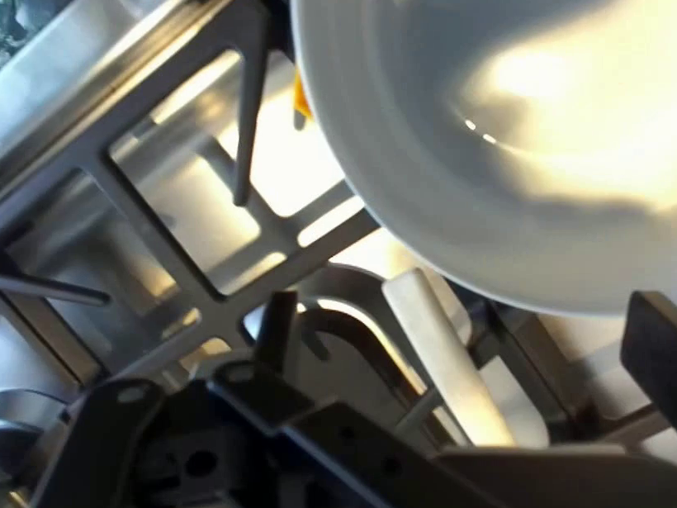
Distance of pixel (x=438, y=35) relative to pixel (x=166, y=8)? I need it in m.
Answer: The vector from pixel (x=166, y=8) to pixel (x=438, y=35) has a length of 0.122 m.
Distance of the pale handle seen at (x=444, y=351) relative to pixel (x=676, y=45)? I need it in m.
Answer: The vector from pixel (x=676, y=45) to the pale handle seen at (x=444, y=351) has a length of 0.159 m.
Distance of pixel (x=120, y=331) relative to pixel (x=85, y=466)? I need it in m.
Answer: The vector from pixel (x=85, y=466) to pixel (x=120, y=331) has a length of 0.270 m.
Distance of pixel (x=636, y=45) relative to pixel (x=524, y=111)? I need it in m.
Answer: The vector from pixel (x=524, y=111) to pixel (x=636, y=45) has a length of 0.049 m.
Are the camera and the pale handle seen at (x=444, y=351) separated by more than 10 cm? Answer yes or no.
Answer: yes
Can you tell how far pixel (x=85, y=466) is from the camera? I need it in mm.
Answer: Pixel (x=85, y=466) appears at a camera distance of 91 mm.
